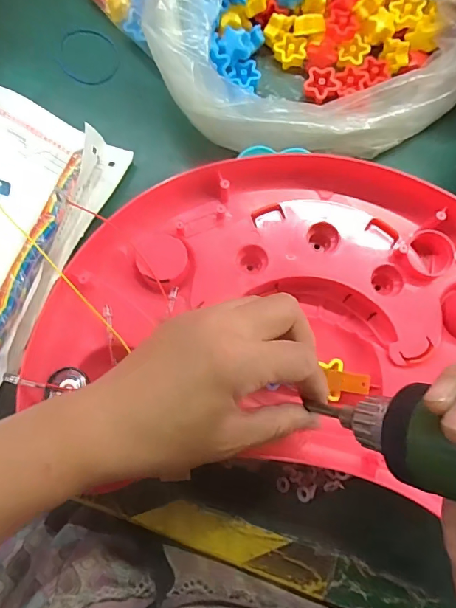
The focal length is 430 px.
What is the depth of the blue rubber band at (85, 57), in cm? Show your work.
Edges: (58, 57), (118, 57)
True size ~ 5.0 cm
Size in the image = 118 - 58 = 60 px
Distance = focal length * true size / size in the image = 430 * 5.0 / 60 = 35.8 cm
